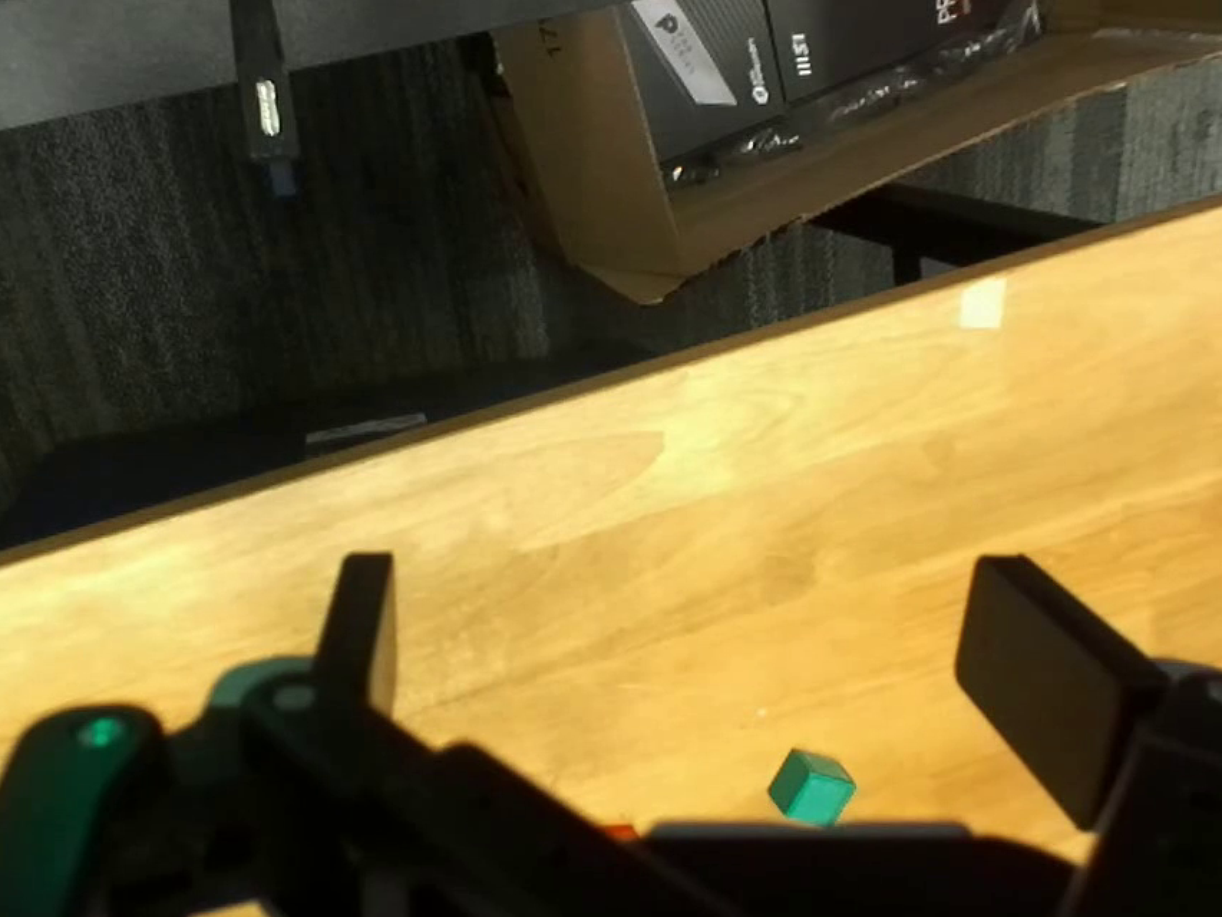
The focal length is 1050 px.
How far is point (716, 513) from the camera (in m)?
0.541
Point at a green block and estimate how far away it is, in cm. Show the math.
Location: (812, 787)
Opposite edges: (778, 769), (845, 810)
Apparent span = √((845 - 778)² + (810 - 769)²) = 79 px
Actual span ≈ 4.8 cm
Distance from the camera = focal length × actual span / apparent span = 1050 × 4.8 / 79 = 63.8 cm
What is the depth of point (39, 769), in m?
0.099
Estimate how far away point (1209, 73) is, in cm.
129.1
